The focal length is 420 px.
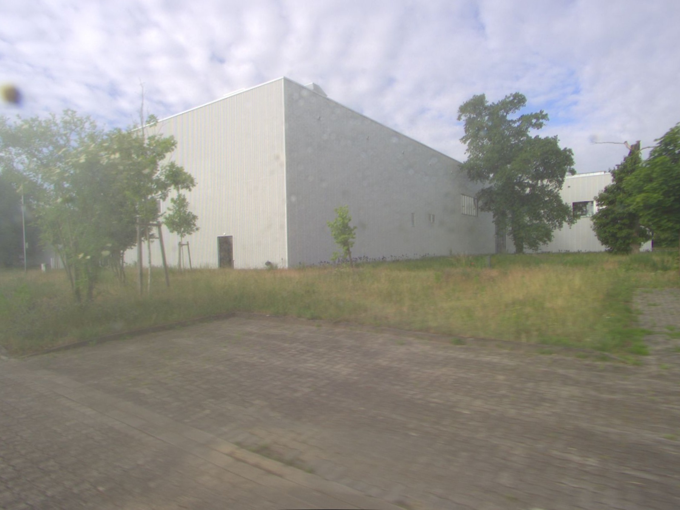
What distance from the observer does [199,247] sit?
38374mm

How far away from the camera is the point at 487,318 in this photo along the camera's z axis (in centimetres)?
802

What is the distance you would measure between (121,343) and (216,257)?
31.0m

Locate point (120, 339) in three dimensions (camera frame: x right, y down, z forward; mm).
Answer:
(-3875, 1438, 7240)

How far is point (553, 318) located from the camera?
7.86m

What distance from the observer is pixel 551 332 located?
6.89 m

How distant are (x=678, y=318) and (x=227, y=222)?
107ft

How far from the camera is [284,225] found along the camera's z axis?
32328 mm

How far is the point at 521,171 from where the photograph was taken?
2184 inches

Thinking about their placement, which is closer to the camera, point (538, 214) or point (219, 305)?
point (219, 305)

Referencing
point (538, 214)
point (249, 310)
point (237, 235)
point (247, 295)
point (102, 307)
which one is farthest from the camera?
point (538, 214)

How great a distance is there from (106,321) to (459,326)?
21.1 feet

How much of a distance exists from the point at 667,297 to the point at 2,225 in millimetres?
63340

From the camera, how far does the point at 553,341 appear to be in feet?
20.2

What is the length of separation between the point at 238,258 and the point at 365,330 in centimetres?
2949

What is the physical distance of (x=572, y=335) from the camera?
680 cm

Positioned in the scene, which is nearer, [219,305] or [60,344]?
[60,344]

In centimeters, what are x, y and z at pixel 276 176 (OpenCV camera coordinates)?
(-497, -590, 3273)

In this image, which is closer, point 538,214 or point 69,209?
point 69,209

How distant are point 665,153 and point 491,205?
4923cm

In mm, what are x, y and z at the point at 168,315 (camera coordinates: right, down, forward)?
(-3536, 1196, 8447)

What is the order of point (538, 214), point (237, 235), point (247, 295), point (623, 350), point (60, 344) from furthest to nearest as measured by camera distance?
point (538, 214) > point (237, 235) > point (247, 295) > point (60, 344) > point (623, 350)

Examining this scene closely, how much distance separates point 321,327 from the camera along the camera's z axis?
787 centimetres
